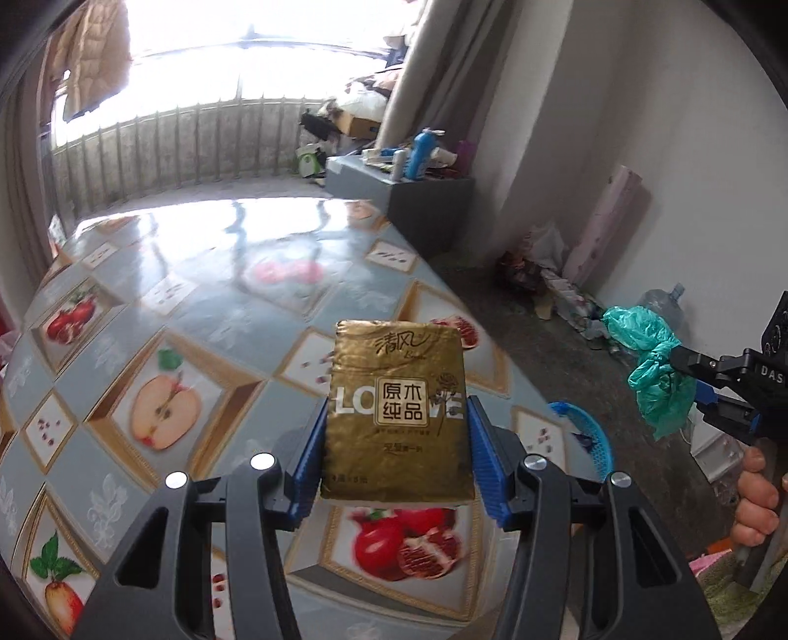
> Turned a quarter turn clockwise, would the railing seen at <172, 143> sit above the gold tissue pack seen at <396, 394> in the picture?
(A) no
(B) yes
(B) yes
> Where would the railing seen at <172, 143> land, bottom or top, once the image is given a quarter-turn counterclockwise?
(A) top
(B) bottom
(B) bottom
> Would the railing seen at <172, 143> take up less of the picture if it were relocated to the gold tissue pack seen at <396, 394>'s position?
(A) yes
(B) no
(B) no
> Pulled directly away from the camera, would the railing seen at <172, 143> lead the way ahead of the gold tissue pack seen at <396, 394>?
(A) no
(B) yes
(B) yes
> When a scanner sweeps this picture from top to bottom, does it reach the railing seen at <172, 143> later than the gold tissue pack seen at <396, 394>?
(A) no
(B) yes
(A) no
